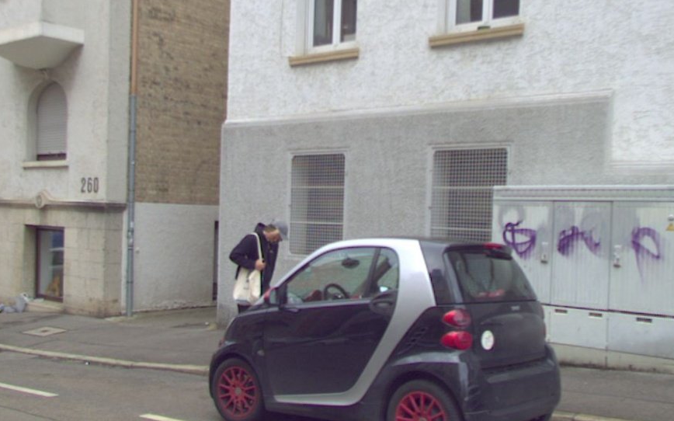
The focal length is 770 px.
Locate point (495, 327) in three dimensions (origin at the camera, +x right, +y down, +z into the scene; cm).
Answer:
(106, 77, 523)

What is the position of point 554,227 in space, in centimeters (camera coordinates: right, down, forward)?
(224, 17, 808)

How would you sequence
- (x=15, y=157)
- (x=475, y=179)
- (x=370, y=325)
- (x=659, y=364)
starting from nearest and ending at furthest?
1. (x=370, y=325)
2. (x=659, y=364)
3. (x=475, y=179)
4. (x=15, y=157)

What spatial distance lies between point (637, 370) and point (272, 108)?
6301 millimetres

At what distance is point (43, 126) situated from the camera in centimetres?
1606

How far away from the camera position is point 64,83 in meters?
15.1

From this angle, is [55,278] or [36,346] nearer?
[36,346]

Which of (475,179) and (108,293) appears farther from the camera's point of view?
(108,293)

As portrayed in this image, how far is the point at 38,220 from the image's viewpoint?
1565 cm

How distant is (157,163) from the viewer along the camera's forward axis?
15.1m

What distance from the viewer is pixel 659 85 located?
807 cm

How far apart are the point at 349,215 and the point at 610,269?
149 inches

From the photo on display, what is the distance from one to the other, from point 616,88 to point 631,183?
107cm

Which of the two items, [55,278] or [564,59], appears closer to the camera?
[564,59]

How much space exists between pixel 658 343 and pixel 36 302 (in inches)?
501

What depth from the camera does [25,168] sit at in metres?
15.9

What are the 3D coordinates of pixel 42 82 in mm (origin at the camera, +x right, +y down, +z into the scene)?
(-6000, -2526, 15636)

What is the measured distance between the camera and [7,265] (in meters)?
16.4

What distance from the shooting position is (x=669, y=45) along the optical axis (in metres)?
8.06

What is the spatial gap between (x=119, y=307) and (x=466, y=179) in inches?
306

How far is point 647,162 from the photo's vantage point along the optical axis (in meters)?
8.10

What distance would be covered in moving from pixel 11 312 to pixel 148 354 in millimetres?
6914

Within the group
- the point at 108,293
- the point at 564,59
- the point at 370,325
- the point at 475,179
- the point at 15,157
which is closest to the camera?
the point at 370,325
